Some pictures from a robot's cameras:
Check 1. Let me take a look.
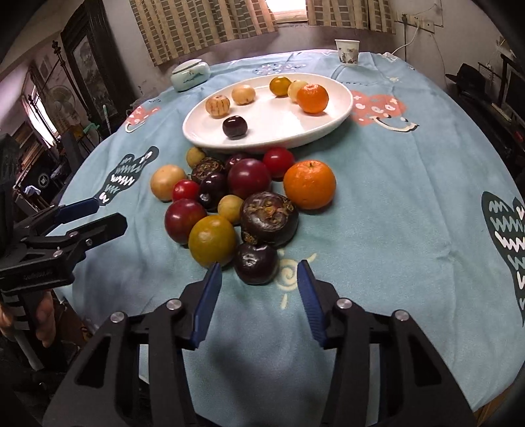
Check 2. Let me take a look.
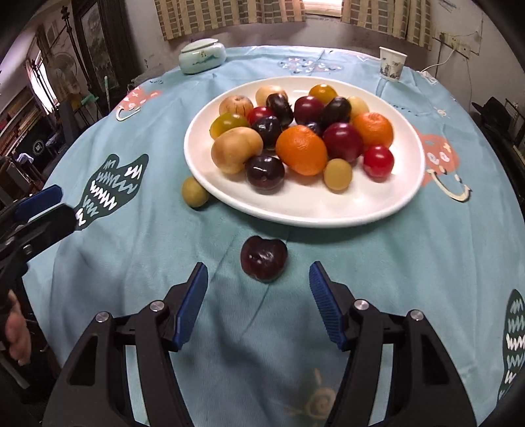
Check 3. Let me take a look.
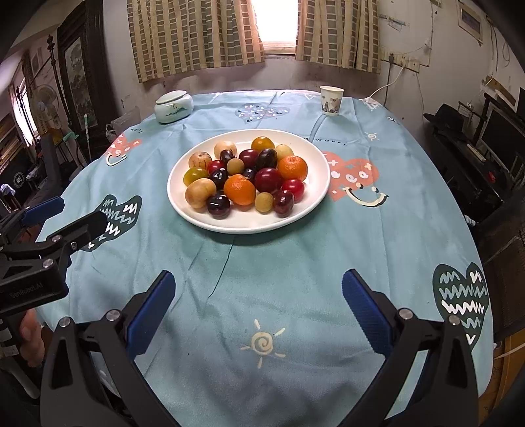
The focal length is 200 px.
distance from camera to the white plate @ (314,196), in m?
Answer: 0.269
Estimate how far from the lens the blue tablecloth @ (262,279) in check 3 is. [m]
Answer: 0.218
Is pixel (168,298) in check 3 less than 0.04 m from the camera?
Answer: no
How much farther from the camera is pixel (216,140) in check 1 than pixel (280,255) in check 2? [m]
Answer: 0.135
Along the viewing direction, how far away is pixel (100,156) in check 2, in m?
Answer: 0.265
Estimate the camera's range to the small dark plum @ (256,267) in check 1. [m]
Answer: 0.132
